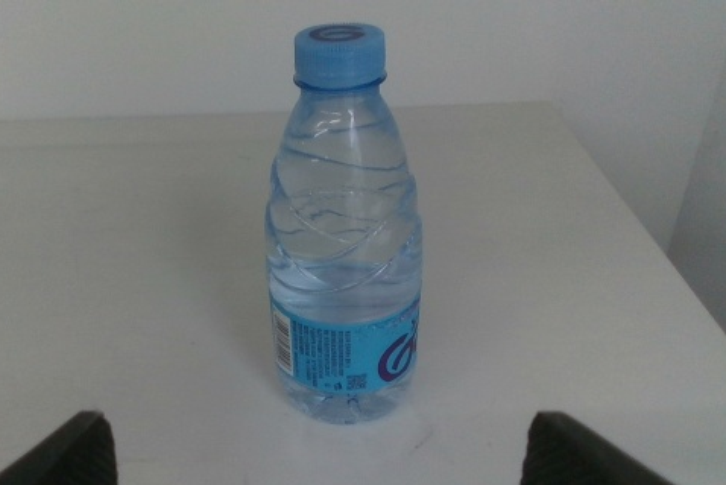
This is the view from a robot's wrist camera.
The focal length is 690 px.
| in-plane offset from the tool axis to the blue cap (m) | right by 0.011 / up by 0.061 |
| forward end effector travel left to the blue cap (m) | 0.134 |
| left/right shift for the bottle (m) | right by 0.014 |
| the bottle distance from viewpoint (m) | 0.251 |
